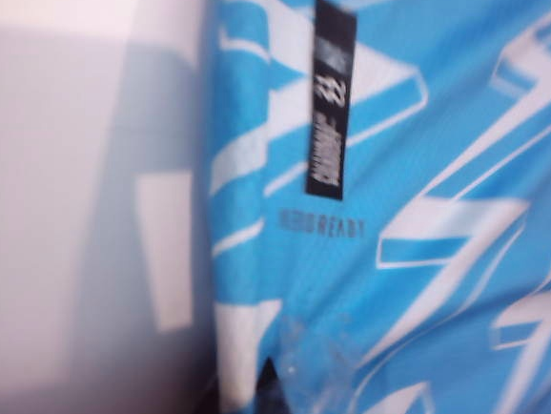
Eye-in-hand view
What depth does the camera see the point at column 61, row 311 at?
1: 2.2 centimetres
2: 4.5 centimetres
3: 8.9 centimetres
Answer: 3
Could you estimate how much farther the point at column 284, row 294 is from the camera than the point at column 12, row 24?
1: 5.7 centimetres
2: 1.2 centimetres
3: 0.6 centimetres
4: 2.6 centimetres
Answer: 4
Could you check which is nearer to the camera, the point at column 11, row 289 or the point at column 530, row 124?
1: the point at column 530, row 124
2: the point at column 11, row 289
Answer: 2
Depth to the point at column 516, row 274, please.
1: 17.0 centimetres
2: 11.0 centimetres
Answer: 1
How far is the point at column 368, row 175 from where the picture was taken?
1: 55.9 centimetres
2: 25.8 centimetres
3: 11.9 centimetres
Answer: 3
